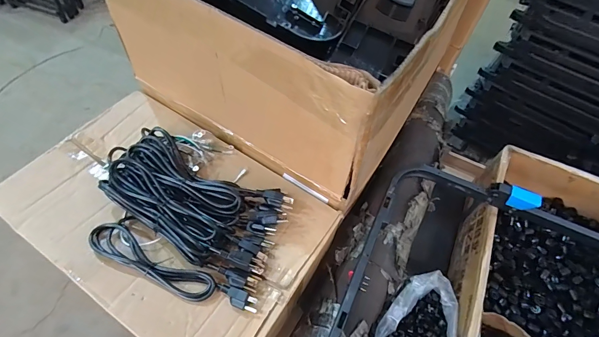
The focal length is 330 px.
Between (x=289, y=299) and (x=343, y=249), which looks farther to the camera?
(x=343, y=249)

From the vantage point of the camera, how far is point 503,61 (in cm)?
136.9

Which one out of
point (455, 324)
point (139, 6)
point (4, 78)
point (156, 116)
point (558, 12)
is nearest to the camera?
point (139, 6)

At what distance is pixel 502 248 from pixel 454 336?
316mm

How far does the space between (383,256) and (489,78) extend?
1.220 meters

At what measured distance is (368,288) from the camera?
0.589 metres

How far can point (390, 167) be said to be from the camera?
0.732 metres

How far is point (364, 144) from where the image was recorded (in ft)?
1.502

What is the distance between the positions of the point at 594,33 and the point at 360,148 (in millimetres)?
1266

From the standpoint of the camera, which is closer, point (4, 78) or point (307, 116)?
point (307, 116)

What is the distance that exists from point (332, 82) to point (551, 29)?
4.200ft

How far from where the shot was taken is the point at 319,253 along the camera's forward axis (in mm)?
571

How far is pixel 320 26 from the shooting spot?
522mm

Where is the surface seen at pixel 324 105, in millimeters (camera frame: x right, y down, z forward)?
(33, -82, 435)

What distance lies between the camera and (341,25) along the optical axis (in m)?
0.539

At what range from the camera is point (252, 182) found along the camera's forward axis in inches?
25.16

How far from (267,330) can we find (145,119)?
0.489 meters

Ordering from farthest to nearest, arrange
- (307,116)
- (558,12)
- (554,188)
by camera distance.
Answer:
(558,12)
(554,188)
(307,116)

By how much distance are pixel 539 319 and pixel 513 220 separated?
0.219 meters

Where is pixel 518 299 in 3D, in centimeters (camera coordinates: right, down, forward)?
(48.7, 29.1, 73.5)

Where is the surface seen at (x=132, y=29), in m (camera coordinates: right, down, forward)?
(-0.303, -0.253, 0.601)

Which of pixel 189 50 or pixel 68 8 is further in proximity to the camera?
pixel 68 8

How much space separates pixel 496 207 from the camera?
0.686 m
